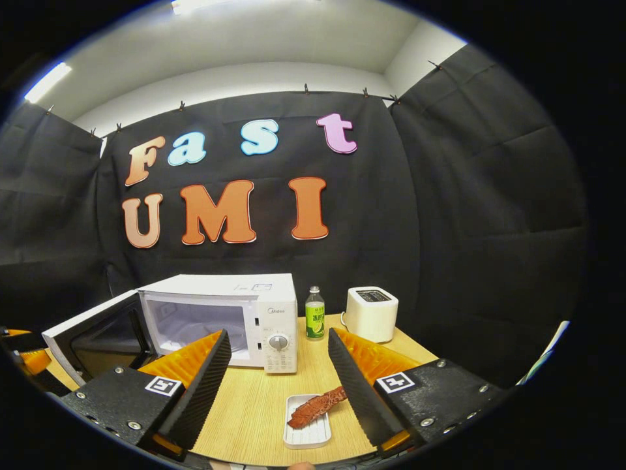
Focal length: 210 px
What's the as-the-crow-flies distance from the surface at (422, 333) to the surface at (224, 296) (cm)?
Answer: 98.1 cm
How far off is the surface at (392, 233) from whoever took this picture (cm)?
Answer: 93.7 cm
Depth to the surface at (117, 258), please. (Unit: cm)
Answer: 73.1 cm
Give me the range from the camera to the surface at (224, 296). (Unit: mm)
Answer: 390 mm
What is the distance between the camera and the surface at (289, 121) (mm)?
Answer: 899 mm
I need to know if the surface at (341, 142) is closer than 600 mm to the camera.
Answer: no
